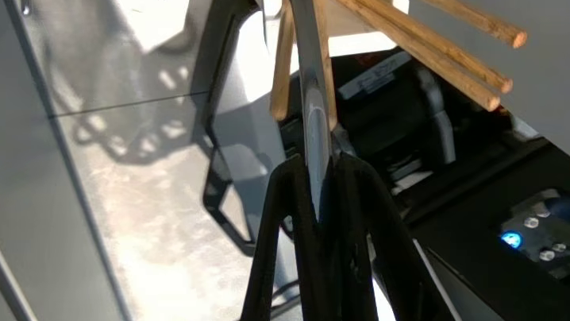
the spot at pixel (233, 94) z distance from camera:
0.655 metres
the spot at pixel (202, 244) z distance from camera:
1.082 metres
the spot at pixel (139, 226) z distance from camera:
1.026 metres
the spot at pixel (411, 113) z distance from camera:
0.749 metres
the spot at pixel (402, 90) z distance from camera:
0.726 metres
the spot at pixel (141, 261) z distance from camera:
1.070 metres
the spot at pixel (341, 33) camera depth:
0.301 metres
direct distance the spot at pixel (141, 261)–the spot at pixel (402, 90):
0.653 metres
